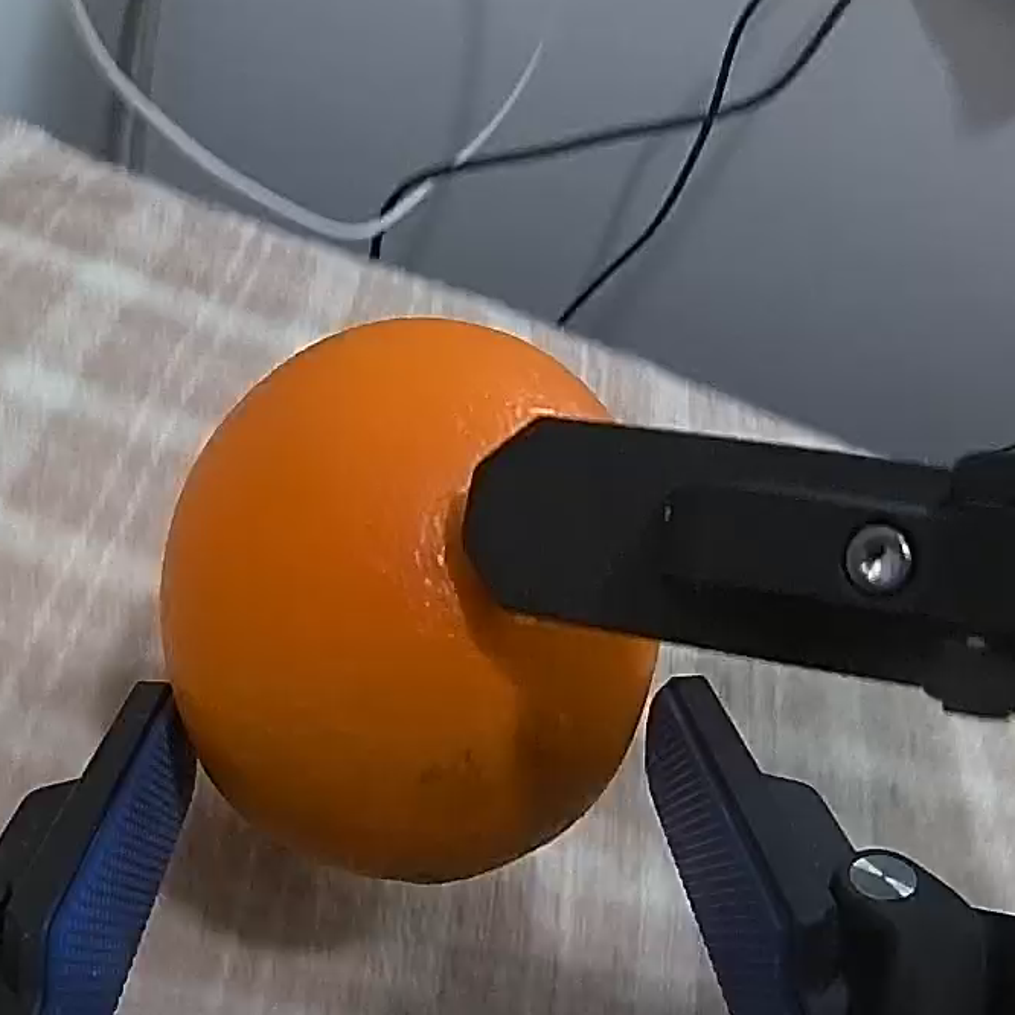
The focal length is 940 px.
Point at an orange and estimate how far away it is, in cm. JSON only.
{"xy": [395, 724], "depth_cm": 9.5}
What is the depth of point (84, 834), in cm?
8.2
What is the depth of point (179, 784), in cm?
11.1
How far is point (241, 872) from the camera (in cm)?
13.3
